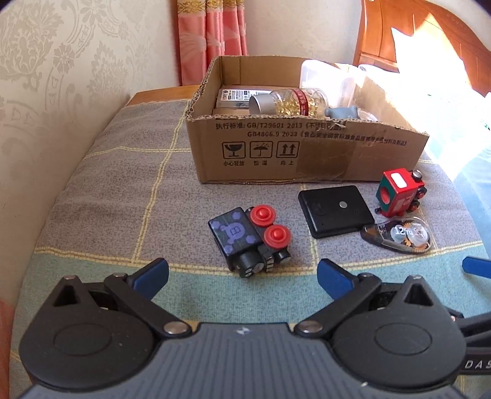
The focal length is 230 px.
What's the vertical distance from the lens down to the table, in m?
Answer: roughly 0.17 meters
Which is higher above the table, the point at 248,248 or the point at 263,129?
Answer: the point at 263,129
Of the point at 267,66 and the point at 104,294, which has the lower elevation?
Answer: the point at 267,66
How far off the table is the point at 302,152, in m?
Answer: roughly 0.04 meters
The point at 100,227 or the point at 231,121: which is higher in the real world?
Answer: the point at 231,121
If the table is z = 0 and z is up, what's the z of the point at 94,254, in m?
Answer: roughly 0.00 meters
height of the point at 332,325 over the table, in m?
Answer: roughly 0.10 meters
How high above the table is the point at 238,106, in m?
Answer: roughly 0.02 meters
